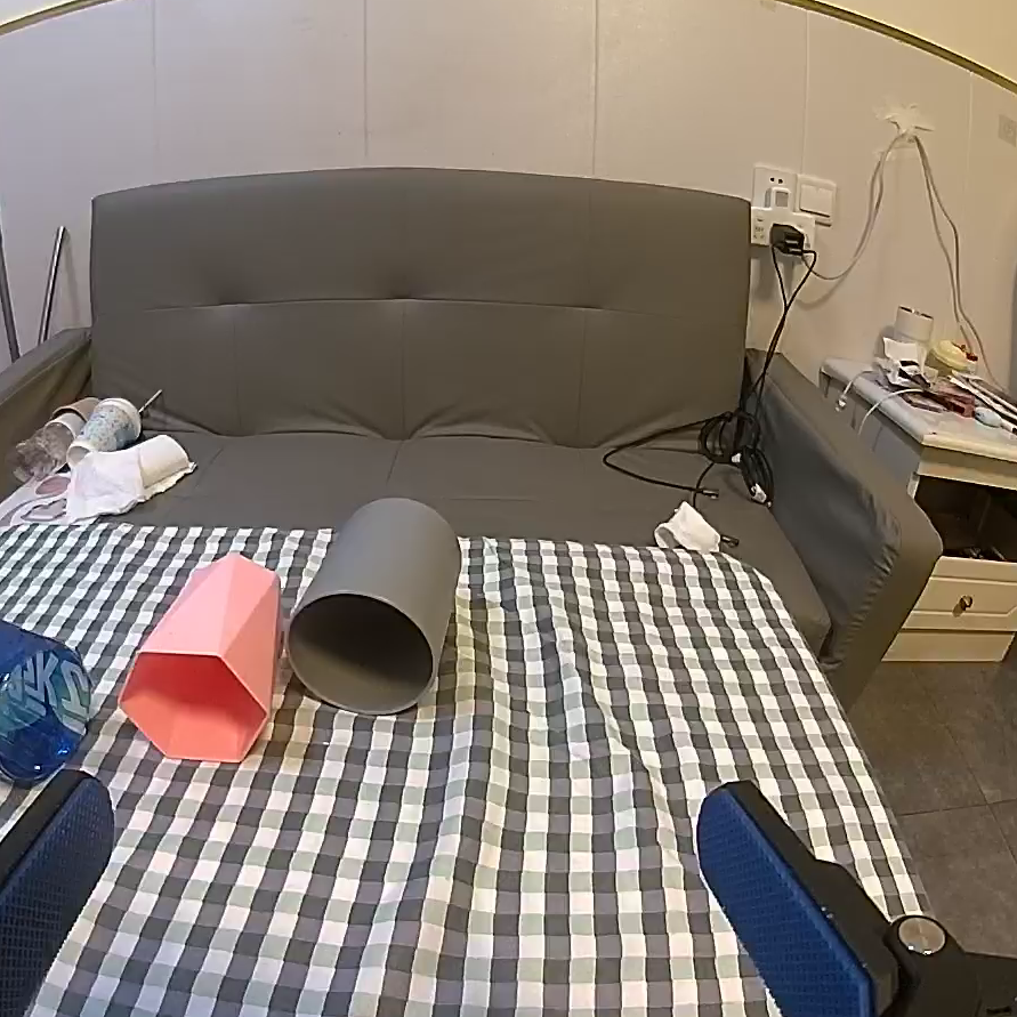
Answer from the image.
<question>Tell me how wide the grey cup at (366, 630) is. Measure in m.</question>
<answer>~0.066 m</answer>
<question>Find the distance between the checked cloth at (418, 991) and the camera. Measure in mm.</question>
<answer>~214 mm</answer>
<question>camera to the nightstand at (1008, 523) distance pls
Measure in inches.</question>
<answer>~38.9 in</answer>
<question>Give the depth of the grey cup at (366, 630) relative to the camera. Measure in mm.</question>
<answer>~373 mm</answer>
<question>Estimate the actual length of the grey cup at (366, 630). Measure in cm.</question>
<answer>~11.3 cm</answer>
